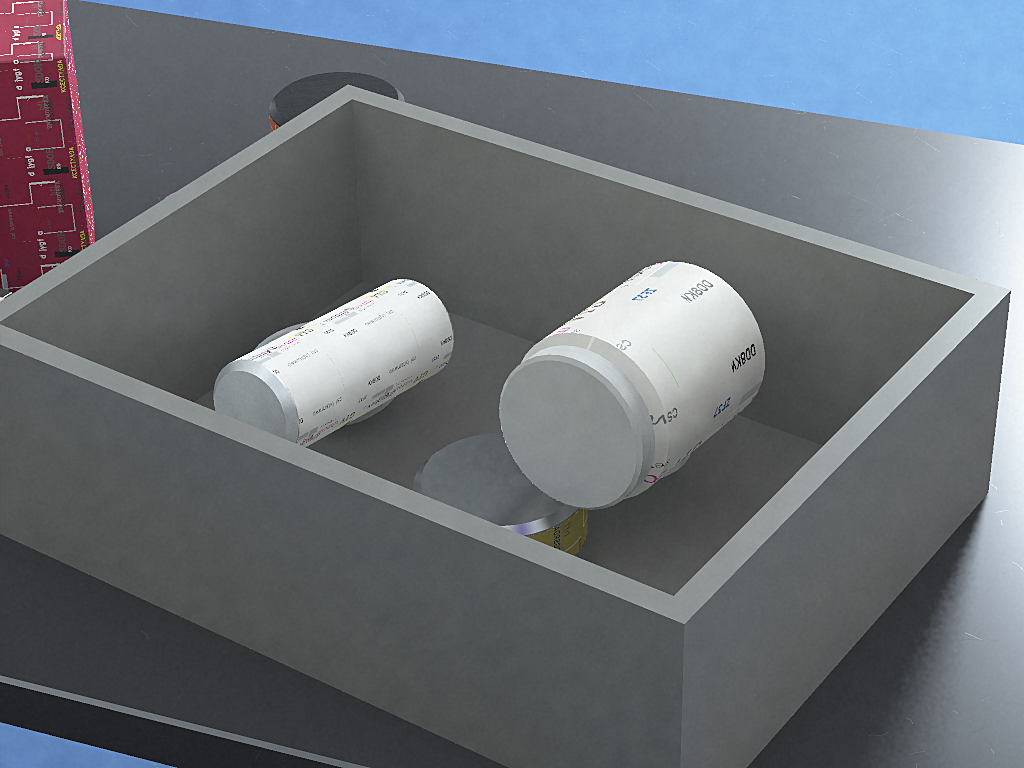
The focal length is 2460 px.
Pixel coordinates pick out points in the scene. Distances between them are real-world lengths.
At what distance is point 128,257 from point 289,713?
0.261 m

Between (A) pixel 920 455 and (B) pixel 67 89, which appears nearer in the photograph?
(A) pixel 920 455

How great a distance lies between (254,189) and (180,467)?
0.773ft

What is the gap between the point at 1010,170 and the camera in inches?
59.79

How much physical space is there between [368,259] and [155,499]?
307mm

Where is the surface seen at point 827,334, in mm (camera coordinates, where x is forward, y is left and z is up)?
(1236, -158, 25)

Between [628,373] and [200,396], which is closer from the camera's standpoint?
[628,373]

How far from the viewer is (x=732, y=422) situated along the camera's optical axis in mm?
1292

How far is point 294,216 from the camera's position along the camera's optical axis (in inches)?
52.77

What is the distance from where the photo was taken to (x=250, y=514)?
1.100 m

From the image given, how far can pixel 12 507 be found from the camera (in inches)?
47.60

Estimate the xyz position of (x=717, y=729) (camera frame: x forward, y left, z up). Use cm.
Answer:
(103.4, -8.6, -14.5)

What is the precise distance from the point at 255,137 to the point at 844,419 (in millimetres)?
491

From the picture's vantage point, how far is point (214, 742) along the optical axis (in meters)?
1.105

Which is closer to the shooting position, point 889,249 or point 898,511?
point 898,511

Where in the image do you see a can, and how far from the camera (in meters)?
(339, 364), 1.193 meters

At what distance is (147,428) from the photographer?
1114mm

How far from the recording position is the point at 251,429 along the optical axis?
3.570 ft
